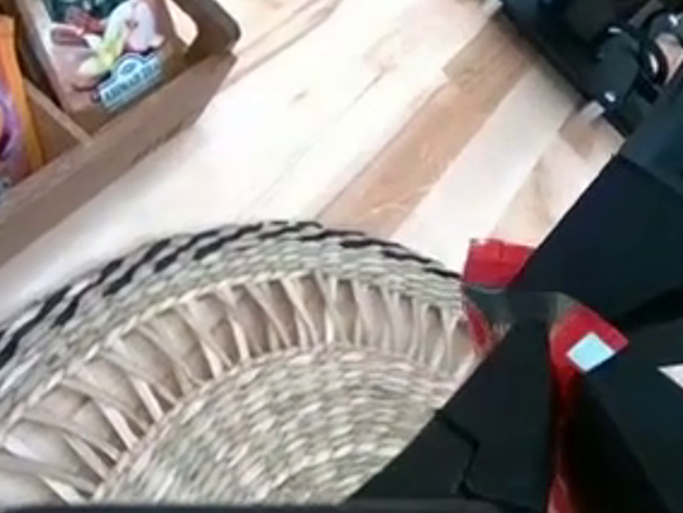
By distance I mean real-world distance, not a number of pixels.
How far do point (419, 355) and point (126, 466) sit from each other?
0.143 meters

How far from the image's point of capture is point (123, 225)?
35.1 centimetres

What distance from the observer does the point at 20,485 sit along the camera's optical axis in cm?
28.9

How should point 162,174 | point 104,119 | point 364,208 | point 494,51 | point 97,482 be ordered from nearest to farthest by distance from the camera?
point 97,482, point 104,119, point 162,174, point 364,208, point 494,51

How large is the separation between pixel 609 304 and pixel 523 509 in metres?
0.072

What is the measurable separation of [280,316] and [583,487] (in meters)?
0.280

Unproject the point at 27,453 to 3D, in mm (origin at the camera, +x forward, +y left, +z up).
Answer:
(294, 105, -67)

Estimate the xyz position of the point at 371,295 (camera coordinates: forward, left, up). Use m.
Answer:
(0.388, -0.016, -0.019)

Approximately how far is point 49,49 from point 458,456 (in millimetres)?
280

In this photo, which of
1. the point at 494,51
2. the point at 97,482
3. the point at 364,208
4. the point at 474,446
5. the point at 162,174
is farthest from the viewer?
the point at 494,51

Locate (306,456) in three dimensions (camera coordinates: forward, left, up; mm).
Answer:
(339, 13, -84)

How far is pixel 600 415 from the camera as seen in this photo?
7.8cm

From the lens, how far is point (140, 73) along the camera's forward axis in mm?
337

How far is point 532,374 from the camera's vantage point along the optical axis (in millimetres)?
84

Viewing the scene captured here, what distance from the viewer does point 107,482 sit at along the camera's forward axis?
301 millimetres

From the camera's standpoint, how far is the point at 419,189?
17.45 inches

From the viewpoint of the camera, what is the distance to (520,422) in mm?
72

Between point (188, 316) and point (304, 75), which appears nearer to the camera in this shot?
point (188, 316)

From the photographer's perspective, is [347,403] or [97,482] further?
[347,403]

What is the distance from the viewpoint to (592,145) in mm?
546

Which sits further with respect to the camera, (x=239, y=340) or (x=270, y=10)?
(x=270, y=10)

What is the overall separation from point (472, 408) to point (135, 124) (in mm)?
270

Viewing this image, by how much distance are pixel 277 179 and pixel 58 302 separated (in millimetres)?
121
